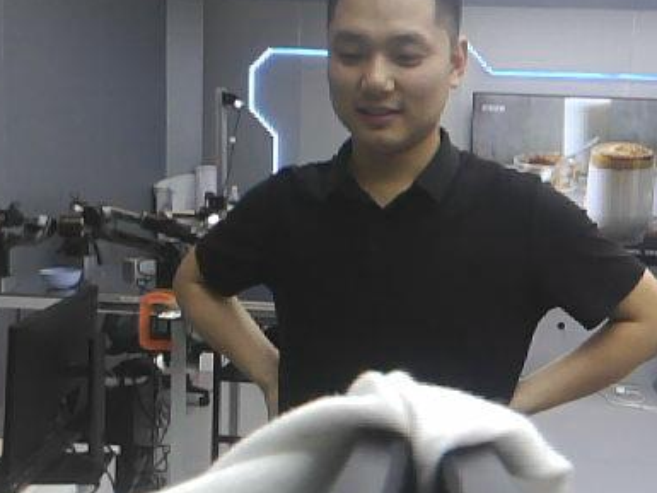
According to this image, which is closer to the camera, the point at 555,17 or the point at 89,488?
the point at 89,488

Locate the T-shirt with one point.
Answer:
(413, 405)

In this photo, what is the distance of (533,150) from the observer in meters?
5.142

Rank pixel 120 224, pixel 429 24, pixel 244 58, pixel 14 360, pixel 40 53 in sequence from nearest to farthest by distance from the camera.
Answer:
pixel 429 24
pixel 14 360
pixel 120 224
pixel 40 53
pixel 244 58

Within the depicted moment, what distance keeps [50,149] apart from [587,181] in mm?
3050

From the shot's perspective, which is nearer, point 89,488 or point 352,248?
point 352,248

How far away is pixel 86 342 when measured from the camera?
7.883 ft

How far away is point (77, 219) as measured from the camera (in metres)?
3.082

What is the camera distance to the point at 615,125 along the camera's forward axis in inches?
197.34

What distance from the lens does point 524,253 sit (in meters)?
1.215

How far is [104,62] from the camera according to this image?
485.1 centimetres

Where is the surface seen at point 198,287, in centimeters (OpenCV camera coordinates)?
(-21.1, 6.7, 141.3)

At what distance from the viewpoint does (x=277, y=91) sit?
5787 mm

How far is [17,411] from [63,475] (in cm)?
31.9

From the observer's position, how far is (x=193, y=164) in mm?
5794

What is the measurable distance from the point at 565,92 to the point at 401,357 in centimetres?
418.5

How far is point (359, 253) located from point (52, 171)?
11.264 feet

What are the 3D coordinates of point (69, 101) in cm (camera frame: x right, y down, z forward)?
(-131.5, -74.2, 449.4)
